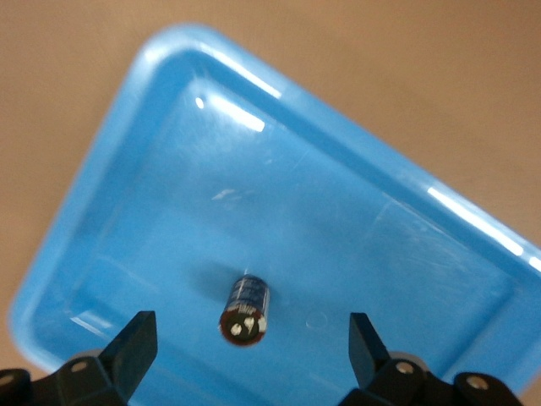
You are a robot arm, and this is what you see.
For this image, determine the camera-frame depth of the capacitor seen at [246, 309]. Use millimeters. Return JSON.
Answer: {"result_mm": 203}
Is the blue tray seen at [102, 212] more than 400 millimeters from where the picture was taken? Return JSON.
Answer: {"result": false}
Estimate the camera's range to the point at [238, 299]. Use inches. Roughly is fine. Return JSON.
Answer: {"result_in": 8}
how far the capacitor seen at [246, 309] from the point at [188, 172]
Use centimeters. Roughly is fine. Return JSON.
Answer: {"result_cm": 10}
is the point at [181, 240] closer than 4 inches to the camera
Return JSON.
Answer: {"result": false}
